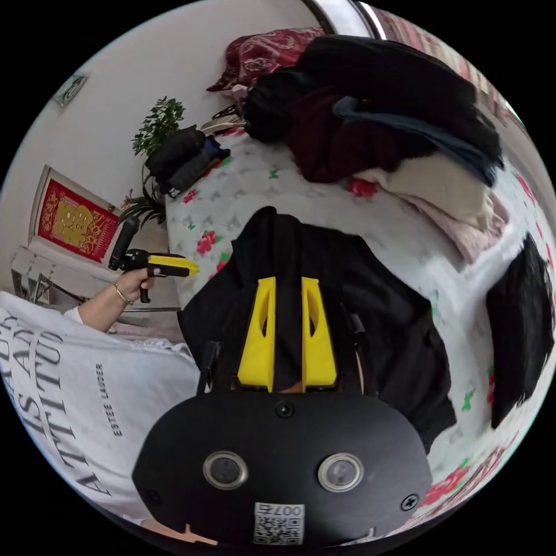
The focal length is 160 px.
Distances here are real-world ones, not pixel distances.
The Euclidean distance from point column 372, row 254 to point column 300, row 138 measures 421 millimeters.
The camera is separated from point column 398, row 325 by 225 millimeters.
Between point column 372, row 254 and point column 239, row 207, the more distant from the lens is point column 239, row 207.
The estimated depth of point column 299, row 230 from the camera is 319 millimeters.
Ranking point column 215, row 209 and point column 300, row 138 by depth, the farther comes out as point column 215, row 209.
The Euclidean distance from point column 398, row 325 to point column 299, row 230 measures 259 millimeters.
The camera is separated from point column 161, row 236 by 1517 millimeters.
